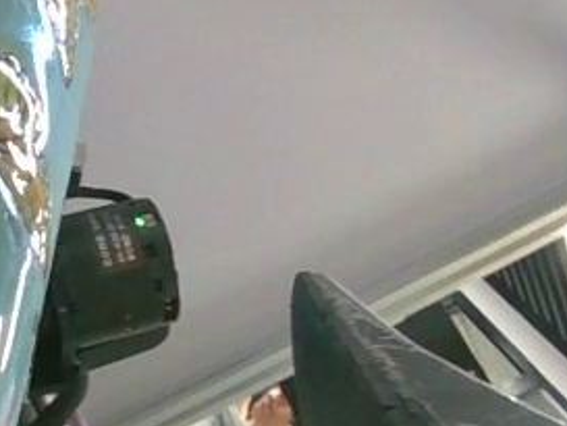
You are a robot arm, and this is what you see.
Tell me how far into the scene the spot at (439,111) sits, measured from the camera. 0.807m
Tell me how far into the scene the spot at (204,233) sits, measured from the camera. 0.786m
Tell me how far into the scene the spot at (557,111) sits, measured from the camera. 0.845m
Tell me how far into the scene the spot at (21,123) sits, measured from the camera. 0.128m
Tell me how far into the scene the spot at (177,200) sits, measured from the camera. 0.763m
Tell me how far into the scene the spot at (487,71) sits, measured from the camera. 0.805m
